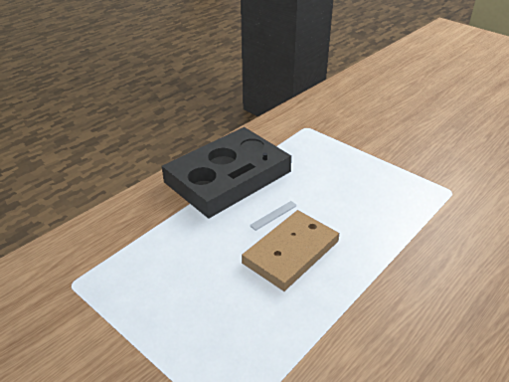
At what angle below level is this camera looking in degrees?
39
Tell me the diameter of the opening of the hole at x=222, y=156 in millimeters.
52
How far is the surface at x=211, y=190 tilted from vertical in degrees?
90
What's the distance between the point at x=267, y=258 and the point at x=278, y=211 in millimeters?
123
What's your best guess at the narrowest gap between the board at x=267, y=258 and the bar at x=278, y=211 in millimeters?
21
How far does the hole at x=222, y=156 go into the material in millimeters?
19
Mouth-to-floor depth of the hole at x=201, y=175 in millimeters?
30
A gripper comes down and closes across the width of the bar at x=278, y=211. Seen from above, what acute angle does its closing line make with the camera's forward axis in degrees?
41
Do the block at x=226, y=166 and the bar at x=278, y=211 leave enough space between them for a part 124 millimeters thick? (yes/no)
No
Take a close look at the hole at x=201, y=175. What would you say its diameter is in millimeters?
49
